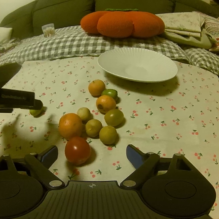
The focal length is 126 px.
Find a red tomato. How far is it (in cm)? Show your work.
Location: (77, 150)
Edges: (70, 138), (83, 162)
Span in the image = √((83 - 70)² + (162 - 138)²) = 27 px
Real span ≈ 3.6 cm
Distance from the camera = focal length × real span / span in the image = 126 × 3.6 / 27 = 16.8 cm
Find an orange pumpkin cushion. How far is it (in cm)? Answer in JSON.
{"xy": [123, 23], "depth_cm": 32.1}
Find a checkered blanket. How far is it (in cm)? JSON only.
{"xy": [65, 45], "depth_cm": 42.0}
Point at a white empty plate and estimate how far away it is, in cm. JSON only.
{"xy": [137, 65], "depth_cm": 33.3}
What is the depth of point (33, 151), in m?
0.192
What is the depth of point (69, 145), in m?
0.159
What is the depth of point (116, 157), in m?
0.169
